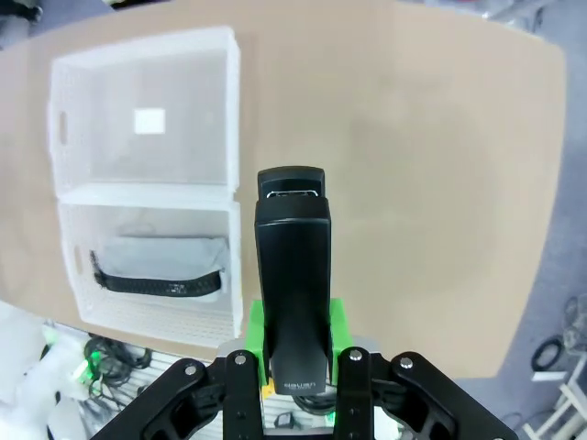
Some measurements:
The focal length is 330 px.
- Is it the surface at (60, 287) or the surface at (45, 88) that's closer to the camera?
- The surface at (45, 88) is the nearer one.
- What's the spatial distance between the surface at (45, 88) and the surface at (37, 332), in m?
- approx 0.769 m
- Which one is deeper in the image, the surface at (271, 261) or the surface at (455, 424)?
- It's the surface at (271, 261).
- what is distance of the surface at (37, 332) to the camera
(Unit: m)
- The depth is 0.779 m.
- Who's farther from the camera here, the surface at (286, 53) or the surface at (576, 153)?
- The surface at (576, 153) is the more distant one.
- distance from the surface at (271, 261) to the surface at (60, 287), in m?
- ~0.653 m
